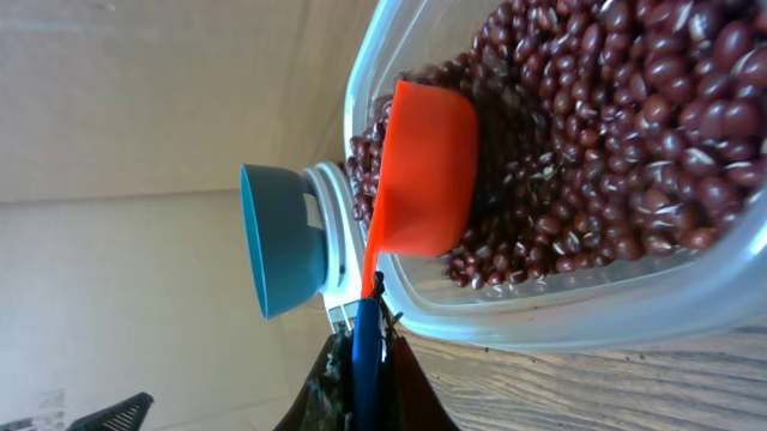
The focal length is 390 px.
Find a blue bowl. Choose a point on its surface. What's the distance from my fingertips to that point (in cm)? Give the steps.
Where the fingertips would meet: at (379, 356), depth ≈ 9.5 cm
Blue bowl: at (283, 222), depth ≈ 35.3 cm
Forward = object depth - fingertip depth = 35.3 - 9.5 = 25.8 cm
Right of the fingertips ≈ -8.7 cm
Down from the fingertips ≈ -2.7 cm
Straight-line distance = sqrt(forward^2 + right^2 + down^2) = sqrt(25.8^2 + (-8.7)^2 + (-2.7)^2) = 27.4 cm
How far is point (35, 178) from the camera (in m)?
0.837
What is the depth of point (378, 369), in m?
0.074
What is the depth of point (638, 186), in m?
0.104
